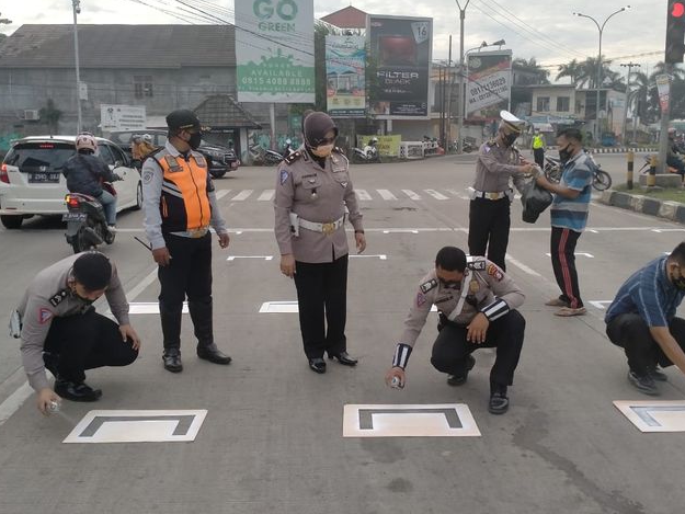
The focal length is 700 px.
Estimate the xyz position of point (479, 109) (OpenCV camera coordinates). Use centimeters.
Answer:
(1137, -1228, 5788)

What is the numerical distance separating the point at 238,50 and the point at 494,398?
34.2 metres

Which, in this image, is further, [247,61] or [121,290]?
[247,61]

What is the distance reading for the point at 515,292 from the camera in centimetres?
427

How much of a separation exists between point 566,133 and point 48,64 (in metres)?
41.8

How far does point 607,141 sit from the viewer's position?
66410 millimetres

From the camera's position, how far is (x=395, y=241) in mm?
10760

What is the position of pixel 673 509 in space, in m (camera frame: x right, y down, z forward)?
(1.50, 1.14, 3.13)

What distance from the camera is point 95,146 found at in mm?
9864

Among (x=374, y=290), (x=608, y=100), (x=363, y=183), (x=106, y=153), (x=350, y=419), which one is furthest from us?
(x=608, y=100)

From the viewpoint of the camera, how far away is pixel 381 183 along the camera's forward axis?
22879mm

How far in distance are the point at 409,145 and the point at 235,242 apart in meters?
33.8

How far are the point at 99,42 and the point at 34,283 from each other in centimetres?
4475

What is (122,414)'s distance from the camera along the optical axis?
14.0 ft

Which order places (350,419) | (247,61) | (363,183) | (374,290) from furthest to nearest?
(247,61), (363,183), (374,290), (350,419)

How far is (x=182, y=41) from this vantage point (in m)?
44.6

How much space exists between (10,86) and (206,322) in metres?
42.6

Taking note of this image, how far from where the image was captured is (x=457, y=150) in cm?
4950

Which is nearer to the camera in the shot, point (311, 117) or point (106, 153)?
point (311, 117)

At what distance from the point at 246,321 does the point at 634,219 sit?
384 inches

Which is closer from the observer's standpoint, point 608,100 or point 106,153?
point 106,153

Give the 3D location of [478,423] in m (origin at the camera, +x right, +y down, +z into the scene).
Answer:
(0.80, 0.98, 4.10)

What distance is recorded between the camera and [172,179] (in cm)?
481
